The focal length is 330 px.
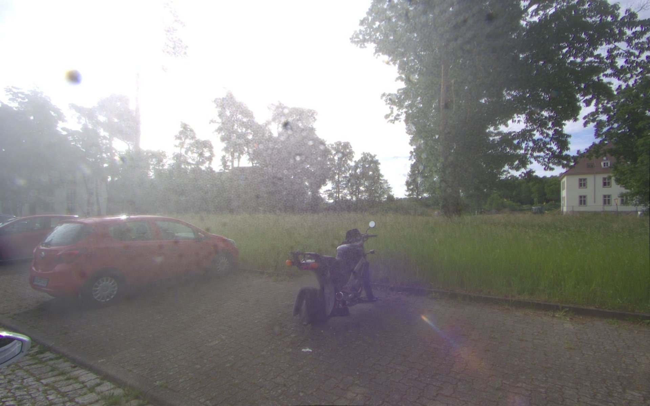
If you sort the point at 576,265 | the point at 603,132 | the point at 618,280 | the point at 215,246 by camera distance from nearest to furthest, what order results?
the point at 618,280
the point at 576,265
the point at 215,246
the point at 603,132

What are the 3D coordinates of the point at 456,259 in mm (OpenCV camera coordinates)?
(2496, 923, 6347)

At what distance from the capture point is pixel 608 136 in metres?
38.5

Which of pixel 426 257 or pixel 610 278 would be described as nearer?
pixel 610 278

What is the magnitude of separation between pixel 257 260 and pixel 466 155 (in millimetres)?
15457

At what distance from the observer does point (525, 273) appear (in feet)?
18.6

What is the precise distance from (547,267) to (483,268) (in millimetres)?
1053

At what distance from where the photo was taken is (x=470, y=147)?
60.8ft

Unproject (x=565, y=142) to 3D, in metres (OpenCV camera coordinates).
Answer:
(16.16, -4.31, 22.36)

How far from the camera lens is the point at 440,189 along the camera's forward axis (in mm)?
24048

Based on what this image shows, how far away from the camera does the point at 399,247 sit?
6.95 metres

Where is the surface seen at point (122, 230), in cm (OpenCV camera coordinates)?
(-417, 43, 682)

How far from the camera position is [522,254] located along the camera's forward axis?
21.5 ft

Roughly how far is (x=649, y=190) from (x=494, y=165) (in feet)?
67.9

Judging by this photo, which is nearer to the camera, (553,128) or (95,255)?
(95,255)

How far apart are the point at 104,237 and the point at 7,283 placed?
3986 mm

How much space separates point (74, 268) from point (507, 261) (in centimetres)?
735

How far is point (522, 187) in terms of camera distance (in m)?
26.3

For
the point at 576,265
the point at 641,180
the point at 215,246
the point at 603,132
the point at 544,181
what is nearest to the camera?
the point at 576,265

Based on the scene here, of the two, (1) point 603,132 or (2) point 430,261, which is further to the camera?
(1) point 603,132

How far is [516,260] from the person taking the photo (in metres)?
6.15

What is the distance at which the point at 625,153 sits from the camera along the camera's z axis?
39206 millimetres

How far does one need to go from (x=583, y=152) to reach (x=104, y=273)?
50.2 meters
